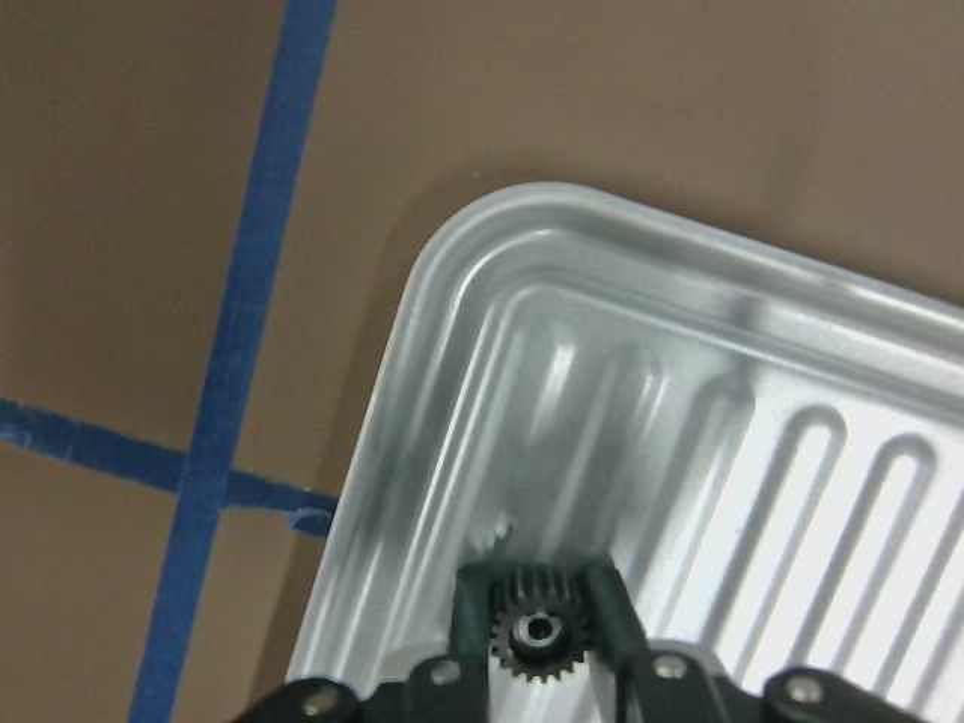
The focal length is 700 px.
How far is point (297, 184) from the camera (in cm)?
14.7
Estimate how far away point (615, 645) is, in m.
0.119
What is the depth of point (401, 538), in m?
0.155
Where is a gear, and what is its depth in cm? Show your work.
Location: (539, 631)
Edge pixels: (539, 565), (539, 678)
Size in the image = 678 - 565 = 113 px
Physical size: about 2.3 cm
Depth = focal length * physical size / size in the image = 700 * 2.3 / 113 = 14.2 cm
